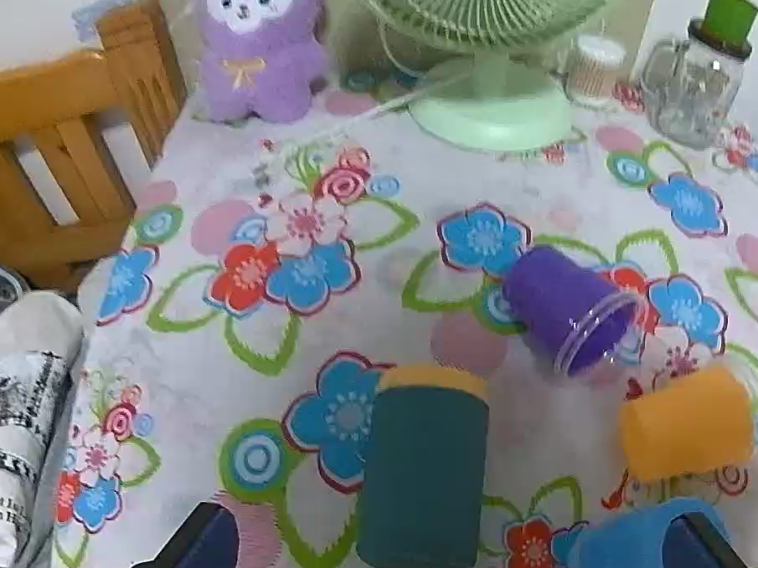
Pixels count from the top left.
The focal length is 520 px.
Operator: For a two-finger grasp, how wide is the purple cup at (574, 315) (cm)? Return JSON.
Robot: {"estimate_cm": 5.9}
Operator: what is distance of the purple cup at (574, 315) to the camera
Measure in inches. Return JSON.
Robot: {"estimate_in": 11.8}
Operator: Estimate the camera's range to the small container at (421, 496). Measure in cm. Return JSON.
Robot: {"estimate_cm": 25.7}
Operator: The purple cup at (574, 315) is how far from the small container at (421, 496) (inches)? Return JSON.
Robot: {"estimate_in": 5.4}
